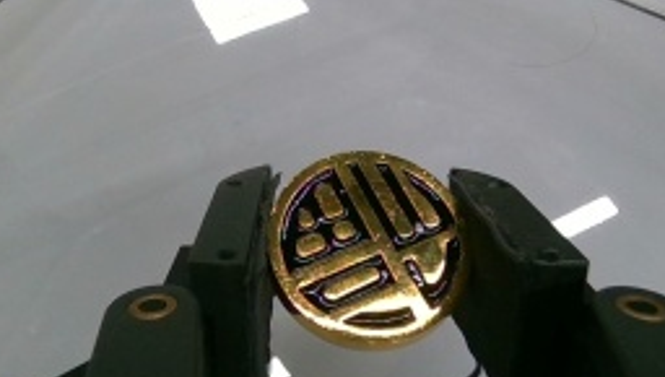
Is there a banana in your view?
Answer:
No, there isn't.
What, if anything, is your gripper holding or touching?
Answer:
My gripper is holding a round, gold-coloured disc with a black and raised gold pattern.
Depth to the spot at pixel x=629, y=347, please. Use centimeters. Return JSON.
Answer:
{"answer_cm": 6.2}
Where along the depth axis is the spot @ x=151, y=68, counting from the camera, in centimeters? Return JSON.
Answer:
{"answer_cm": 16.9}
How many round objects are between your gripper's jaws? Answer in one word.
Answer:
One
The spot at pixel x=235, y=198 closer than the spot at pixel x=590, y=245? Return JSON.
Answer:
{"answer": true}
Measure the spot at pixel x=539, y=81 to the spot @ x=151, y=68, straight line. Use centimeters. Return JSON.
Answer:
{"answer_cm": 12.4}
